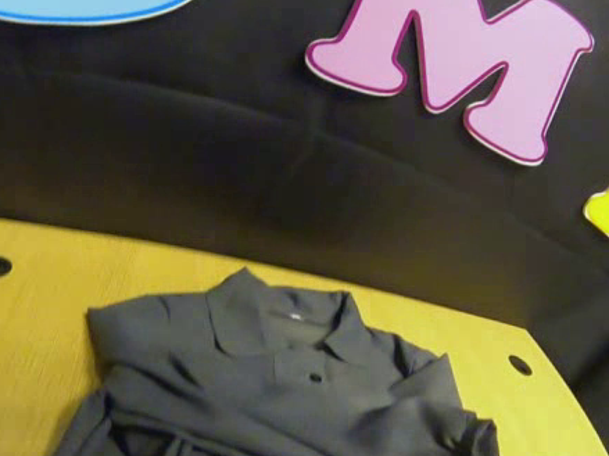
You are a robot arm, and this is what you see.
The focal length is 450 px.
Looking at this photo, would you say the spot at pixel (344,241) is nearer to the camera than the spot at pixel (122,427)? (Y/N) N.
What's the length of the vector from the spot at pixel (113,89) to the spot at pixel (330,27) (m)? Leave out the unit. 0.244
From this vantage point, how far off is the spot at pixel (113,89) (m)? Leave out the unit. 0.434
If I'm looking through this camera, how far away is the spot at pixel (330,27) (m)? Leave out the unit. 0.438
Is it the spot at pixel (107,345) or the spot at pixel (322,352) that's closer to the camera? spot at pixel (107,345)
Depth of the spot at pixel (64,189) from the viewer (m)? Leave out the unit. 0.513
